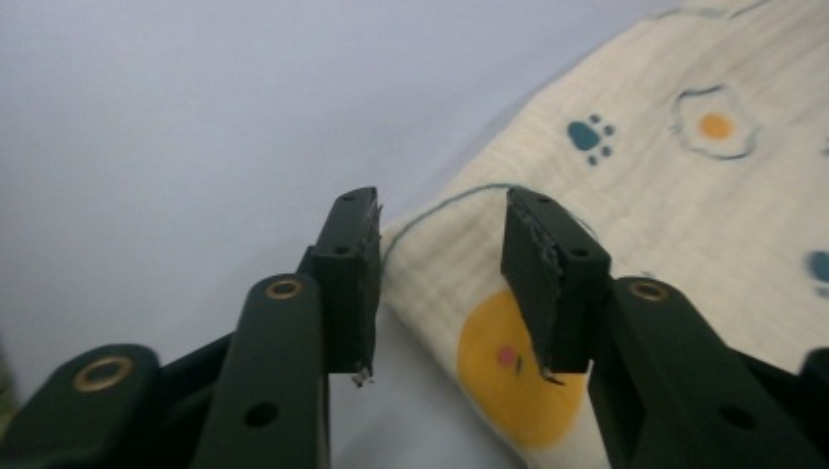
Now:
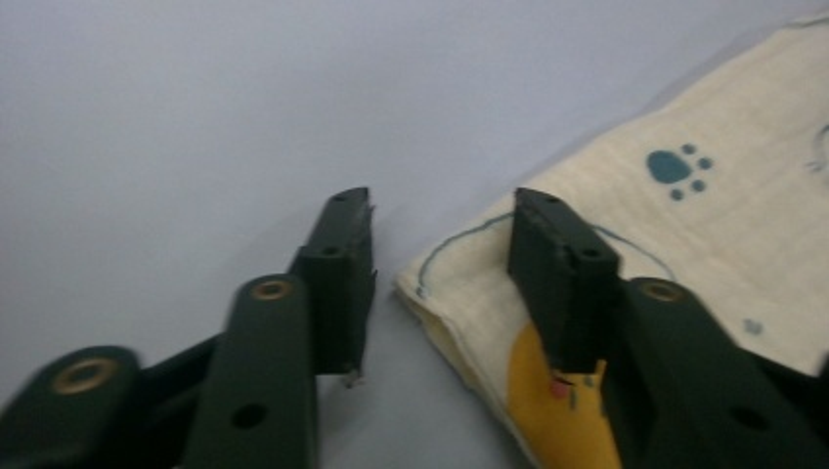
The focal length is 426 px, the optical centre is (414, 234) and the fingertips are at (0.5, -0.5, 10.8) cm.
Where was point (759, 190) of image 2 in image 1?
[646, 152]
